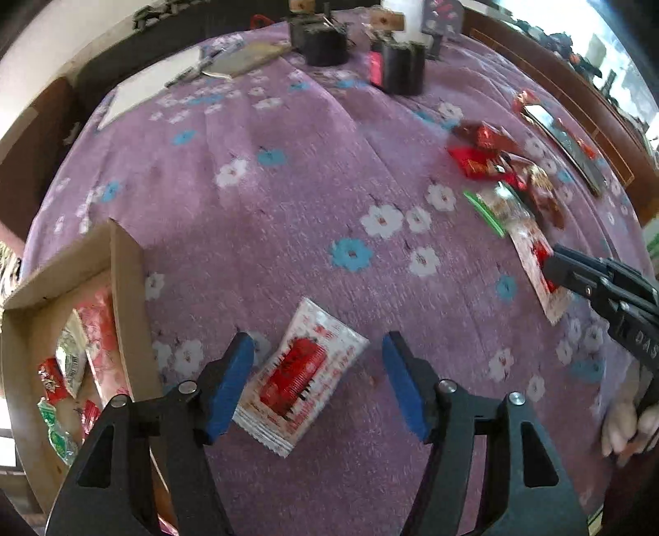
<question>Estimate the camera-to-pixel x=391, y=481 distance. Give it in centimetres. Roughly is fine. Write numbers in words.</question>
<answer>Nine centimetres.</answer>
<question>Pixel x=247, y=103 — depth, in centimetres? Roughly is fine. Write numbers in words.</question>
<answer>Twenty centimetres.</answer>
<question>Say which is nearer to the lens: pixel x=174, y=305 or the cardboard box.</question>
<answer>The cardboard box.</answer>
